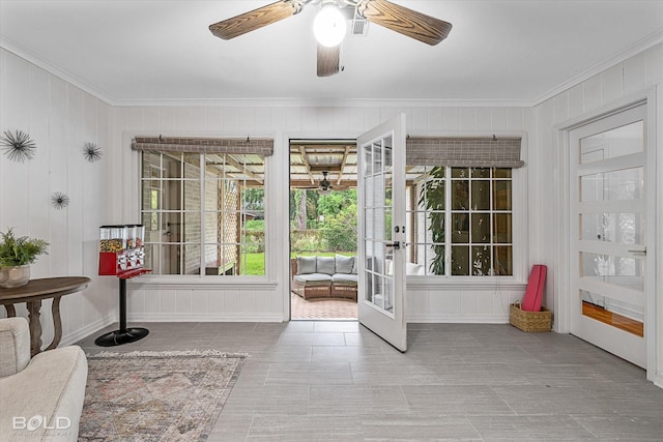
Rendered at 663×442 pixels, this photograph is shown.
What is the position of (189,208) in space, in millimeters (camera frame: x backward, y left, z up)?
(-4004, 1579, 138)

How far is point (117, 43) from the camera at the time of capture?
8.80ft

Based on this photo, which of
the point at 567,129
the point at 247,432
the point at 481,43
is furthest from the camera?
the point at 567,129

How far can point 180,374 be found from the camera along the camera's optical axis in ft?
8.55

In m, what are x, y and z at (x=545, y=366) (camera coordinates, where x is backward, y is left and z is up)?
(-2.79, -1.65, -1.13)

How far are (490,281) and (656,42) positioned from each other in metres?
2.43

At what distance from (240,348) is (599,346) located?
10.3ft

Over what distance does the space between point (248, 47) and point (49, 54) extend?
1.60 m

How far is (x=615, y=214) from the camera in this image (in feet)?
9.75

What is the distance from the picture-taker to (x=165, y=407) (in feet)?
7.10

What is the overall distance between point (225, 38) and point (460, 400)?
2543mm

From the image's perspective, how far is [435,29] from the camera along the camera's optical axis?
1.79 meters

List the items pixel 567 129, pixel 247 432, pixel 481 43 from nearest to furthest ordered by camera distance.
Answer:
pixel 247 432 < pixel 481 43 < pixel 567 129

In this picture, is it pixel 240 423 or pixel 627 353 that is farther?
pixel 627 353

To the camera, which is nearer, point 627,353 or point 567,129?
point 627,353

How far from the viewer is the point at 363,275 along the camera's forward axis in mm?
3844

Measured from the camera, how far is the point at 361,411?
215cm

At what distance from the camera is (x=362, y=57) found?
2.90m

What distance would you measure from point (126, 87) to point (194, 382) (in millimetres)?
2846

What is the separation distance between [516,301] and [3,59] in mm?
5051

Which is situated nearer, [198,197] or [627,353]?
[627,353]

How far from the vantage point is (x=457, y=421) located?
2.05 meters

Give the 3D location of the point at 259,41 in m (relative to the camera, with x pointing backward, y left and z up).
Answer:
(-2.66, 0.53, 1.32)
